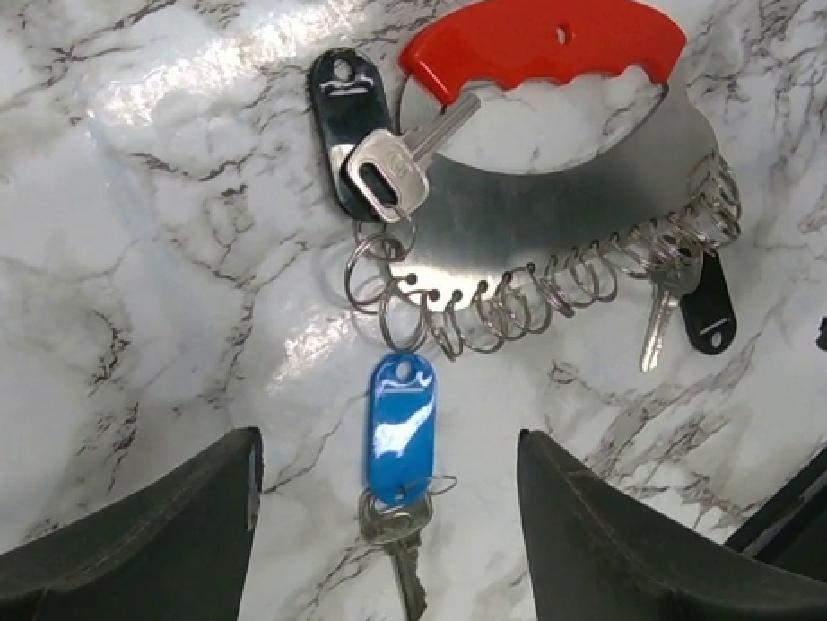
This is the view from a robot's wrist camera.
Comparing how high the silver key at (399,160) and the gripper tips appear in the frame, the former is higher.
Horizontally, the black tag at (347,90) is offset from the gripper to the left.
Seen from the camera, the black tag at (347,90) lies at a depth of 197 millimetres.
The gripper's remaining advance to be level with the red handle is 143 millimetres.
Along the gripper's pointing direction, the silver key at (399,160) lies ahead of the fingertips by 94 millimetres.
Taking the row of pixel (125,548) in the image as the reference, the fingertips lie above it.
